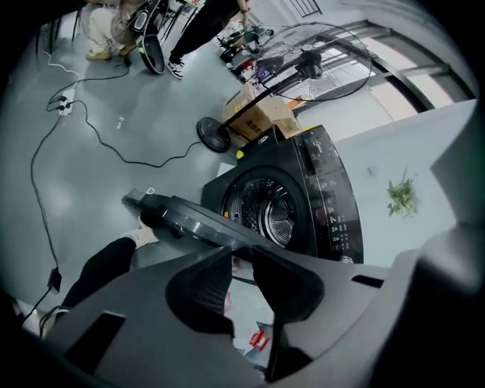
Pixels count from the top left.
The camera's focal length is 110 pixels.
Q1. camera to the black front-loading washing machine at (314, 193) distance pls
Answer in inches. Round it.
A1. The black front-loading washing machine at (314, 193) sits about 13 in away.

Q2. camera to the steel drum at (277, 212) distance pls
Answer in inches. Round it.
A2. The steel drum at (277, 212) sits about 35 in away.

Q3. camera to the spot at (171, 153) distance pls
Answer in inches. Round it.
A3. The spot at (171, 153) sits about 30 in away.

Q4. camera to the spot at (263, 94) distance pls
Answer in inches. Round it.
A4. The spot at (263, 94) sits about 28 in away.

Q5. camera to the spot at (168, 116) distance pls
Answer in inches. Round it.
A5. The spot at (168, 116) sits about 30 in away.

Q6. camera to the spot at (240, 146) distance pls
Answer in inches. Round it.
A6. The spot at (240, 146) sits about 55 in away.

